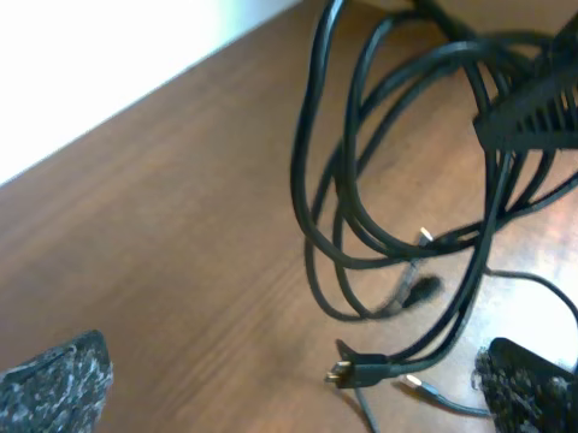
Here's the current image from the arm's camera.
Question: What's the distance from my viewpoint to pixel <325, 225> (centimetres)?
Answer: 51.3 cm

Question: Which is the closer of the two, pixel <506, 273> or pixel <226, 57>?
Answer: pixel <506, 273>

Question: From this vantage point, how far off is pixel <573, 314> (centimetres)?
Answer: 43.3 cm

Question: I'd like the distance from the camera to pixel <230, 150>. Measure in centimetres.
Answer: 59.5 cm

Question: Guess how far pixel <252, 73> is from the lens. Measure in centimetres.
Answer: 71.8 cm

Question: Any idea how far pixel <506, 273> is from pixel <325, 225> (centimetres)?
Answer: 23.0 cm

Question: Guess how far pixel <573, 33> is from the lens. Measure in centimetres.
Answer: 15.7 cm

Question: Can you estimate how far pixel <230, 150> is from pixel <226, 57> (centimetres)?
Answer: 26.0 cm

